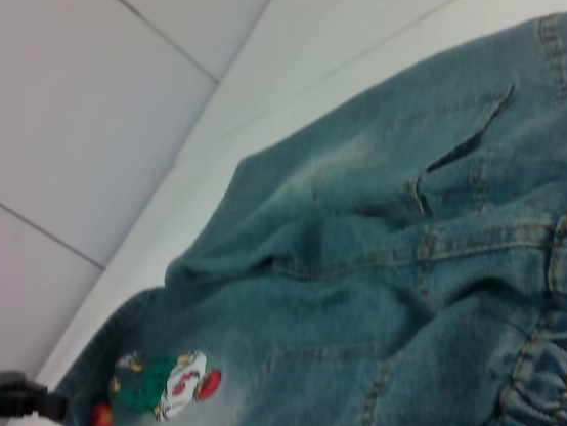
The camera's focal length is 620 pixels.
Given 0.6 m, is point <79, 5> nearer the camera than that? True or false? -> false
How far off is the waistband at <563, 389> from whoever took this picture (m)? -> approximately 0.208 m
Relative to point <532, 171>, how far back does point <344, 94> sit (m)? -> approximately 0.329 m
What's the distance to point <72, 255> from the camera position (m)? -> approximately 0.926 m
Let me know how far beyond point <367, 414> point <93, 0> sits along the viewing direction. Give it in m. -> approximately 0.725 m
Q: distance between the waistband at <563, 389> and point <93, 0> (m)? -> approximately 0.964 m
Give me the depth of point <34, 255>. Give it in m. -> approximately 0.896 m
